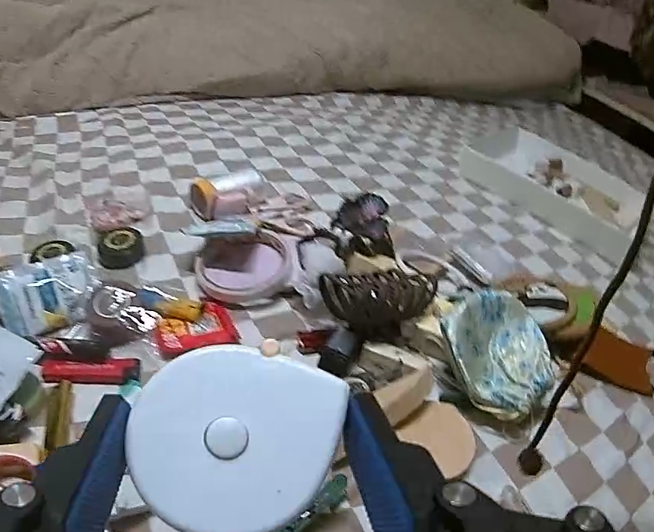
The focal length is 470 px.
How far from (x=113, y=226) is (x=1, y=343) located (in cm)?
21.3

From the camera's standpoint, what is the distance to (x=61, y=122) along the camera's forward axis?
0.695m

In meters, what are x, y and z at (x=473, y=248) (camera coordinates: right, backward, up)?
(0.177, -0.541, 0.022)

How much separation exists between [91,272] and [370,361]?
9.84 inches

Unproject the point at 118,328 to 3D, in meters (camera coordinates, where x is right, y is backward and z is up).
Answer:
(-0.161, -0.333, -0.049)

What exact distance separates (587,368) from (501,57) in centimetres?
95.6

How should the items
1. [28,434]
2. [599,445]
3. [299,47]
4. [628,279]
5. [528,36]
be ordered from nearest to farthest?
[28,434] < [599,445] < [628,279] < [299,47] < [528,36]

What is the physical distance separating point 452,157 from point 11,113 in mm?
805

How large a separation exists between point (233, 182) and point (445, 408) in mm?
331

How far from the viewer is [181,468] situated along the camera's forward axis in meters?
0.096

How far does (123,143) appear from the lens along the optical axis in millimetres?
647

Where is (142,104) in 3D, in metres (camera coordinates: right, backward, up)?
(-0.341, -0.802, 0.314)

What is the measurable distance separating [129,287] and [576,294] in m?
0.431

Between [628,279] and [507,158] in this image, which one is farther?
[507,158]

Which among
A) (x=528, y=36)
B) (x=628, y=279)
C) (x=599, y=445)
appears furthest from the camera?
(x=528, y=36)

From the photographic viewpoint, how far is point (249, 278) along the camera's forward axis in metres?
0.416

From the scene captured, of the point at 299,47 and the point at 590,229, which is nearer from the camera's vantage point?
the point at 590,229

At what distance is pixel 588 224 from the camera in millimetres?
592

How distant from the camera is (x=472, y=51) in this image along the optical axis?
1.040 metres

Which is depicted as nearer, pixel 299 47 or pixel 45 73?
pixel 45 73

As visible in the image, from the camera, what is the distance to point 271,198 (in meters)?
0.558

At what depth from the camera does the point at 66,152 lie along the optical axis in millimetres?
605

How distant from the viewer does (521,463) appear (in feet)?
0.987
